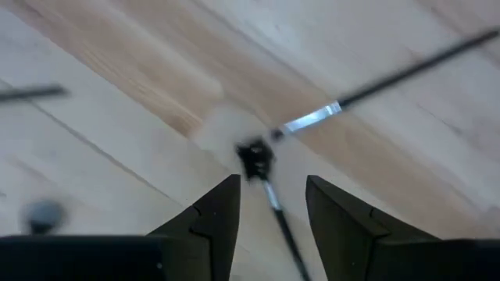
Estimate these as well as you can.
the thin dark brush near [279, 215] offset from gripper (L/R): 1 centimeter right.
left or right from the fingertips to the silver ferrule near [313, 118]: Right.
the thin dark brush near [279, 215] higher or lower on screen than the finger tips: Lower.
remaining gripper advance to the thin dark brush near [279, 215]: 6 centimeters.
